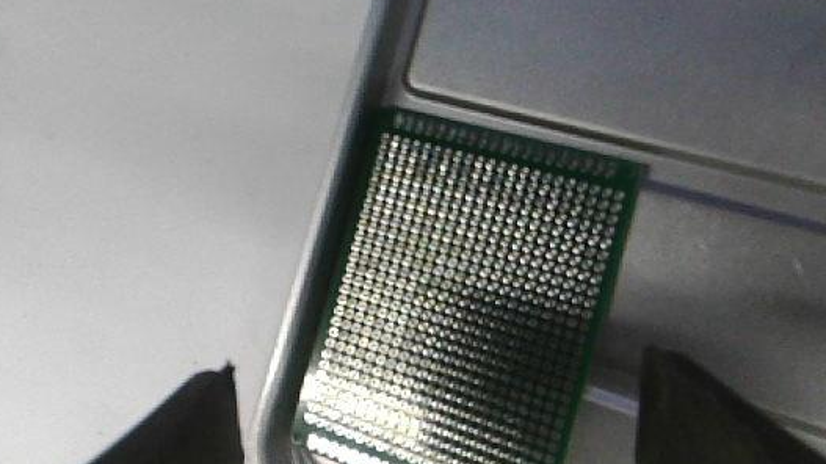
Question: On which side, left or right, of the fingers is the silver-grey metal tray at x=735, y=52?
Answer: right

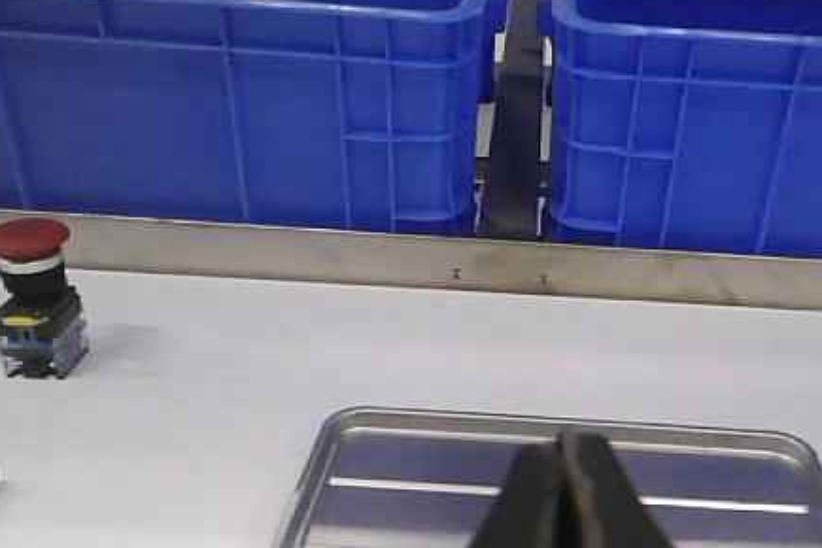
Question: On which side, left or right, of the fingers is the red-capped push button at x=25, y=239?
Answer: left

